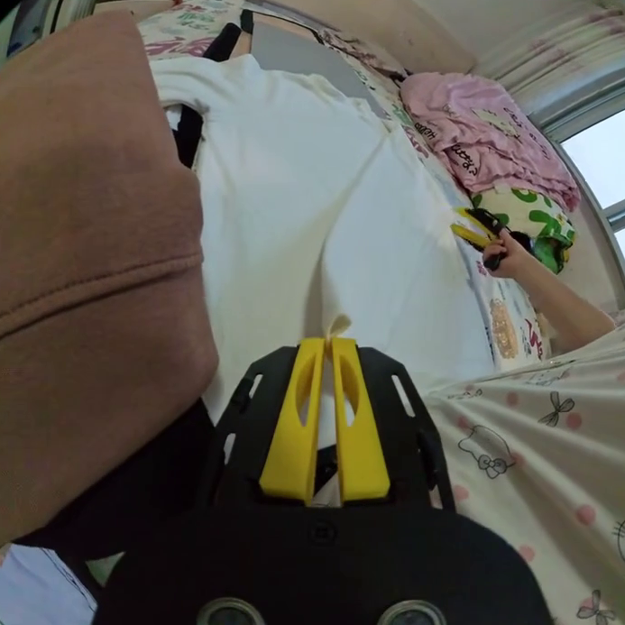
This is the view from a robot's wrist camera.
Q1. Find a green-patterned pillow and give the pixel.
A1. (537, 222)

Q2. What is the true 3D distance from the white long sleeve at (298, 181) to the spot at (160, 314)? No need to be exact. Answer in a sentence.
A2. The direct distance between the white long sleeve at (298, 181) and the spot at (160, 314) works out to 11 in.

